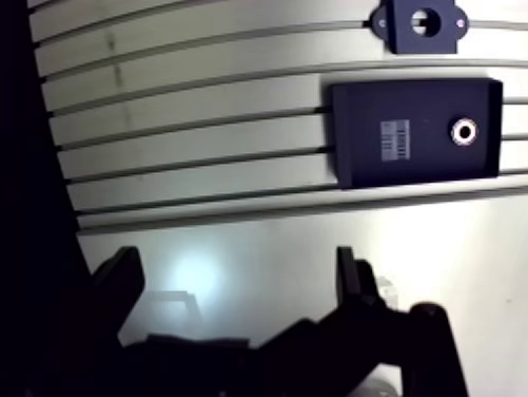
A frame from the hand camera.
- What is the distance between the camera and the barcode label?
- roughly 478 mm
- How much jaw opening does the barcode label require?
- roughly 36 mm
